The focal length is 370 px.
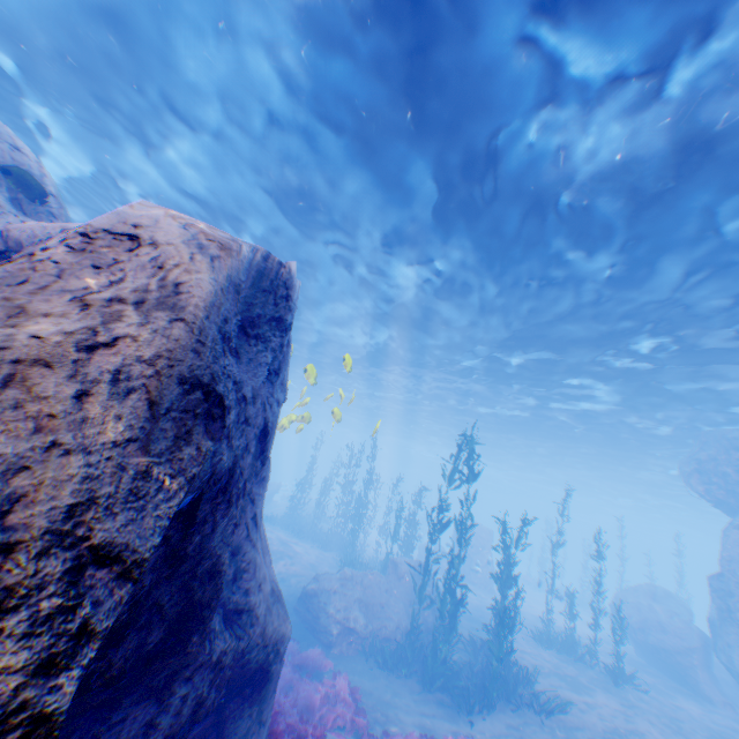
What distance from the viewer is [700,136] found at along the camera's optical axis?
7742 millimetres

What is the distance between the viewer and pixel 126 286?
2.21m

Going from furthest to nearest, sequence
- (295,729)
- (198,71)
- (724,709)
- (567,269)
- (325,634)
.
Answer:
(724,709) → (325,634) → (567,269) → (198,71) → (295,729)

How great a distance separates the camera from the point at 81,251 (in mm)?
2430

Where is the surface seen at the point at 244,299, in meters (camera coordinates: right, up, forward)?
(-1.24, 0.69, 3.65)

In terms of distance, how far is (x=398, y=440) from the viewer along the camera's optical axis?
55.5 m

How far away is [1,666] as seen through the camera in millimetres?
1180

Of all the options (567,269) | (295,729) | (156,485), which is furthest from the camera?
(567,269)

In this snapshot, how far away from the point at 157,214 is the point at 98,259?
77cm

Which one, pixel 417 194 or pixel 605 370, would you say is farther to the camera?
pixel 605 370

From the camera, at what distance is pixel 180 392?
2154 millimetres

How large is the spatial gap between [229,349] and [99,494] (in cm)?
144

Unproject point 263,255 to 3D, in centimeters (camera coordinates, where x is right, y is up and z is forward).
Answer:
(-109, 117, 382)

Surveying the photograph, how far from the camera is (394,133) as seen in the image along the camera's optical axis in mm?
9625

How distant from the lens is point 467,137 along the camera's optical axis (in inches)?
362

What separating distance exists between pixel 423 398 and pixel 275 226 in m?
20.4

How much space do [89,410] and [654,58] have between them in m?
10.2

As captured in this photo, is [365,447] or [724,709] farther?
[365,447]

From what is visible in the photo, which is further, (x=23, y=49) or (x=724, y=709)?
(x=724, y=709)

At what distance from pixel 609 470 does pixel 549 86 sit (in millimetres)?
38182

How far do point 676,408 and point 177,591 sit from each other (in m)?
24.5

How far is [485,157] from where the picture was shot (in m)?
9.53

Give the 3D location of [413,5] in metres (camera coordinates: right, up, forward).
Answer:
(0.85, 6.96, 7.06)
